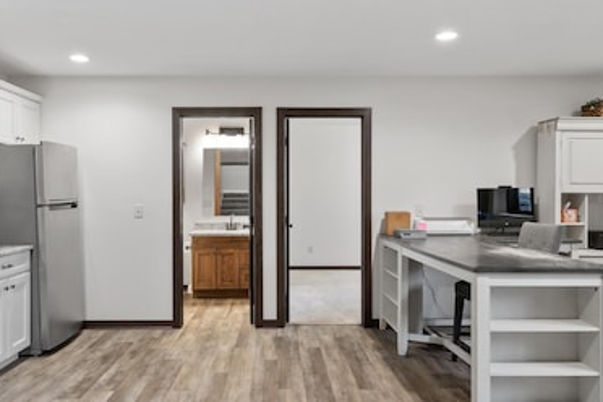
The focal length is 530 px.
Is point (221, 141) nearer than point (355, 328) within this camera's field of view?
No

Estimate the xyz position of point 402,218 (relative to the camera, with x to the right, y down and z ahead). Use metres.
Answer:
(0.96, 0.16, 5.14)

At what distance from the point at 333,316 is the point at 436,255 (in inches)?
97.1

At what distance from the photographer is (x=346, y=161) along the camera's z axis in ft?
28.8

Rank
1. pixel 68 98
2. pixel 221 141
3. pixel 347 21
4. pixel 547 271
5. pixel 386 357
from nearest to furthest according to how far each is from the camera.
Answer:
pixel 547 271 < pixel 347 21 < pixel 386 357 < pixel 68 98 < pixel 221 141

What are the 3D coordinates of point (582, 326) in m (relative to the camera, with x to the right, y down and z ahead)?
(1.47, 0.66, 2.88)

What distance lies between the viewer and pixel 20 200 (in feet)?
13.6

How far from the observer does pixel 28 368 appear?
3891mm

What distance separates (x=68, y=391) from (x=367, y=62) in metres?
3.46

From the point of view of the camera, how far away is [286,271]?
5.20 metres

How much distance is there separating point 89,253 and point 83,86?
162 centimetres

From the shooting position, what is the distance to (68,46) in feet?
13.3

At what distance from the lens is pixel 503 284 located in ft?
9.19

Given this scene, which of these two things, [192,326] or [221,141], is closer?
[192,326]

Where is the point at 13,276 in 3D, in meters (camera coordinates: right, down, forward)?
(-2.17, 0.57, 3.92)

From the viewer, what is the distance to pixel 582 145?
4930 millimetres

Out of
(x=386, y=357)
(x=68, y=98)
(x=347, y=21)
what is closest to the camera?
(x=347, y=21)

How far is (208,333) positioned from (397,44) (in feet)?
9.99

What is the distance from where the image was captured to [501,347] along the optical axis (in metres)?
3.01

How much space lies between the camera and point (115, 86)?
5.10 metres

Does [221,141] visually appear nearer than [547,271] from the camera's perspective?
No

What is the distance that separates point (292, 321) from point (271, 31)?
2960 mm

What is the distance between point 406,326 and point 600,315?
5.73 ft
